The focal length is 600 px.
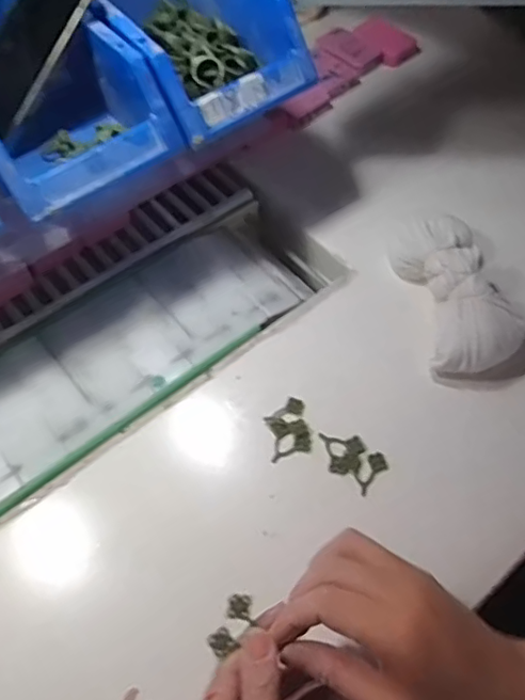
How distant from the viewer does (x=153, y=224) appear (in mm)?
570

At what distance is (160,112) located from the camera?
1.371 feet

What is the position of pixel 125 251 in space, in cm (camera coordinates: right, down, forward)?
(-12.6, -9.2, 55.5)

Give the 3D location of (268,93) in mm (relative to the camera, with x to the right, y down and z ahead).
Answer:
(5, -196, 454)

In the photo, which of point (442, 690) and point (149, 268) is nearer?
point (442, 690)

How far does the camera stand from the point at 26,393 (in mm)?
472

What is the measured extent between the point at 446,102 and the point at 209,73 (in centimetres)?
38.4

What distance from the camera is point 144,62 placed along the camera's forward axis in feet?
1.339

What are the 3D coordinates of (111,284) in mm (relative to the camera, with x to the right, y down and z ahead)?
(-132, -58, 530)

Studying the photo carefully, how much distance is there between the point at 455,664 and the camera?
286mm

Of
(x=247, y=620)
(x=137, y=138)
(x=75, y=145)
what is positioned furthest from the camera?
(x=75, y=145)

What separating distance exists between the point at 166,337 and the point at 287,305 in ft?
0.354

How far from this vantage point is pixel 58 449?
1.472ft

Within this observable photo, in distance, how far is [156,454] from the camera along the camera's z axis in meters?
0.919

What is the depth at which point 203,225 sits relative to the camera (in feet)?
1.864

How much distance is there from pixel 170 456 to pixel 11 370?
46.3cm

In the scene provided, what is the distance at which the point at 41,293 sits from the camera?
1.743 ft

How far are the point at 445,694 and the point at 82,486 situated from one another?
706 mm

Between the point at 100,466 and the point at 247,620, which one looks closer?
the point at 247,620

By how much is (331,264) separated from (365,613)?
1.094 ft

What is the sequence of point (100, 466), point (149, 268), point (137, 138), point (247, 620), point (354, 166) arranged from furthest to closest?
1. point (100, 466)
2. point (354, 166)
3. point (149, 268)
4. point (137, 138)
5. point (247, 620)

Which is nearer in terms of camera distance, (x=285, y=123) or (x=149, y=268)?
(x=149, y=268)

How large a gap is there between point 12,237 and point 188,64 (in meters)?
0.193
